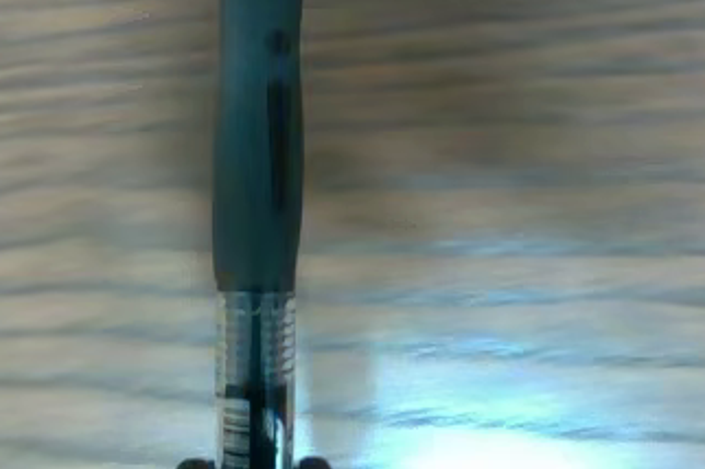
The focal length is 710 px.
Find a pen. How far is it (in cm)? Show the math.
Position in the image: (259, 79)
Edges: (213, 245), (296, 245)
Span in pixels = 296 − 213 = 83 px
Physical span ≈ 1.0 cm
Depth = focal length × physical span ÷ span in pixels = 710 × 1.0 ÷ 83 = 8.6 cm
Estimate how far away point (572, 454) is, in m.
0.136
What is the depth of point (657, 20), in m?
0.122
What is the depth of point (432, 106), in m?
0.131
